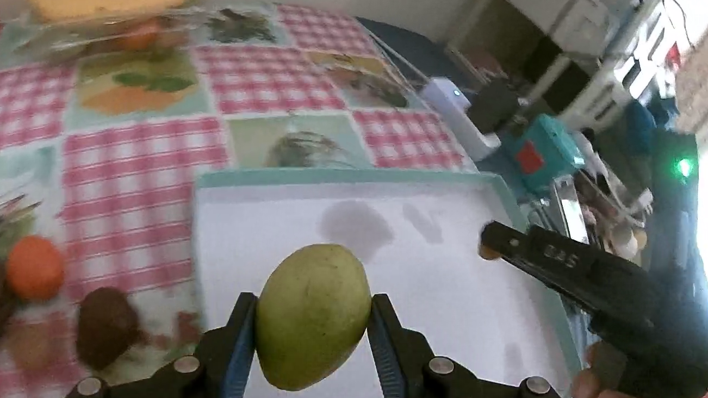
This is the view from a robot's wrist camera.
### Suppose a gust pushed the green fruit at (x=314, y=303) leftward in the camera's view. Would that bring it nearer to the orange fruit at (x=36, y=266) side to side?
yes

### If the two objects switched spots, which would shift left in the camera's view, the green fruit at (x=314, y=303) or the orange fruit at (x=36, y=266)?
the green fruit

